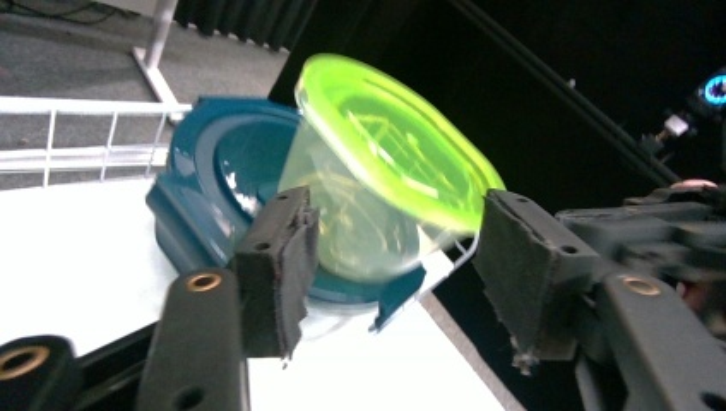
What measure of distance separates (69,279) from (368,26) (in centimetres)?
135.9

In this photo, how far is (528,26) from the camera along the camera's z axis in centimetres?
107.3

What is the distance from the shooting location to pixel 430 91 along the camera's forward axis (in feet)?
4.232

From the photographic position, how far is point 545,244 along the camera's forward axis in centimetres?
7.7

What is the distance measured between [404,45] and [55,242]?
1.324 metres

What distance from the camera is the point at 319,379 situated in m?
0.412

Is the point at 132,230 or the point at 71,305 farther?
the point at 132,230

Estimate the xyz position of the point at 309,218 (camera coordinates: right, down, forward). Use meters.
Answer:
(-0.014, 0.003, 0.096)

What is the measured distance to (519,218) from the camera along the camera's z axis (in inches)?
3.49

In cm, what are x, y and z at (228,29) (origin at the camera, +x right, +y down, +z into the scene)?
(-84.0, -109.9, 230.7)

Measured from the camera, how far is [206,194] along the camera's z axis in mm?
156

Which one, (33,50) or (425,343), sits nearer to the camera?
(425,343)

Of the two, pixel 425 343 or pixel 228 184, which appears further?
pixel 425 343

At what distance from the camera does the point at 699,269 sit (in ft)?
0.465

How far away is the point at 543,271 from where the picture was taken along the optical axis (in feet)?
0.250

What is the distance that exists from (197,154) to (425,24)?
1278mm

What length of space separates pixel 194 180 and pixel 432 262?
0.243m

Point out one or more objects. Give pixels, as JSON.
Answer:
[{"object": "green lid", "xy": [398, 141]}]
